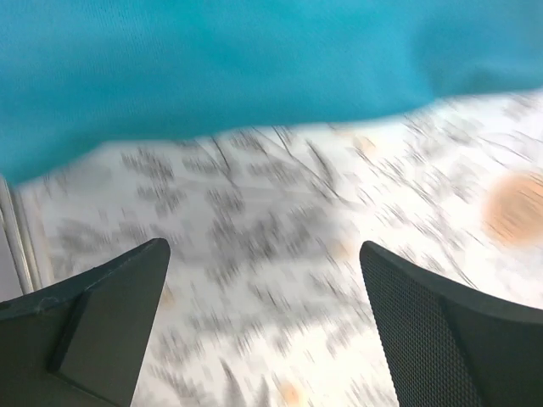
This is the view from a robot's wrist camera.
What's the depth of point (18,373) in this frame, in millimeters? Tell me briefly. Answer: Roughly 62 millimetres from the viewpoint.
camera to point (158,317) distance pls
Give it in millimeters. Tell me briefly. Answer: I'd say 183 millimetres.
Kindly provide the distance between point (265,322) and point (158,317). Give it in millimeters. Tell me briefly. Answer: Roughly 60 millimetres.
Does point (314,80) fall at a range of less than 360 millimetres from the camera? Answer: yes
